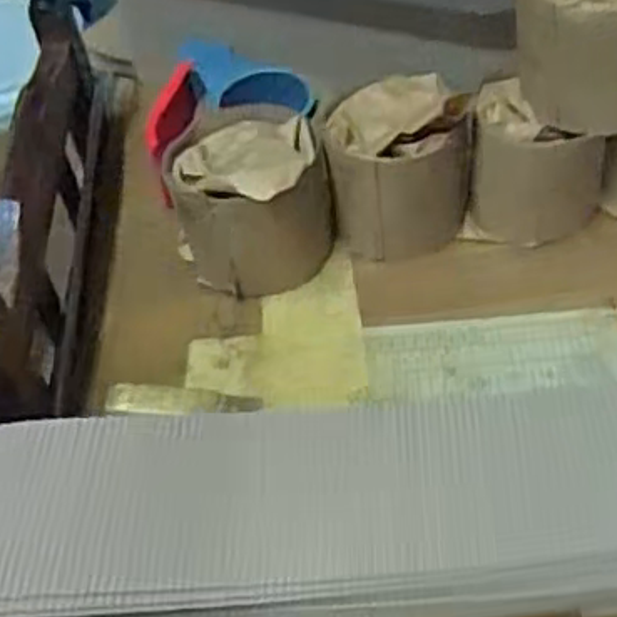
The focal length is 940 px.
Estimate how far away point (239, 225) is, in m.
0.614
